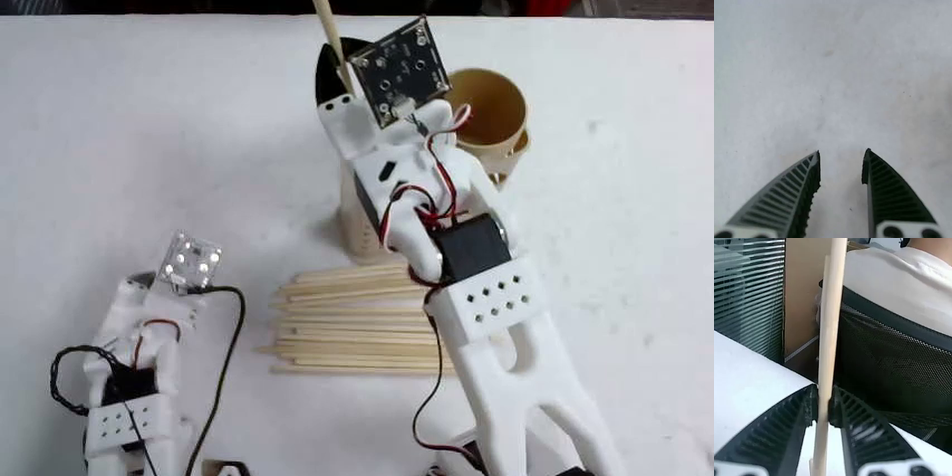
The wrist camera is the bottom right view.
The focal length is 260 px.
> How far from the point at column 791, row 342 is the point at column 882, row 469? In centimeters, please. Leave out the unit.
128.1
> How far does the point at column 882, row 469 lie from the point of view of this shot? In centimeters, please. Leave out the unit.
7.8
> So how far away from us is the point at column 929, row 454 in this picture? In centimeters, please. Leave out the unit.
42.6
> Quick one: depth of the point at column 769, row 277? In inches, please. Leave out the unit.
45.8
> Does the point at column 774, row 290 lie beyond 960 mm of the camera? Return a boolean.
true
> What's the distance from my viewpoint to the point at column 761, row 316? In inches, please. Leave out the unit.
48.0
